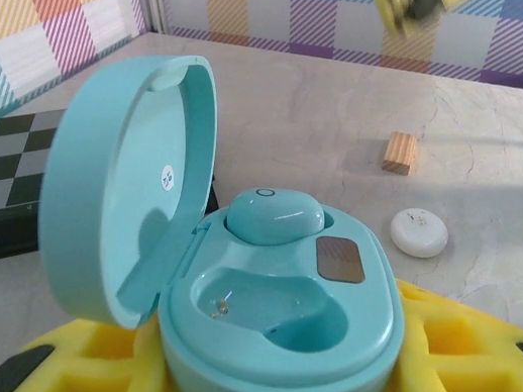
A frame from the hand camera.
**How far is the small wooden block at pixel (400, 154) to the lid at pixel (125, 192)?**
40.3 cm.

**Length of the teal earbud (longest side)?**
2.1 cm.

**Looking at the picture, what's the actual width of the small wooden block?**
3.3 cm.

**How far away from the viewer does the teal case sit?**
6.4 cm.

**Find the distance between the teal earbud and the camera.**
8.1 cm.

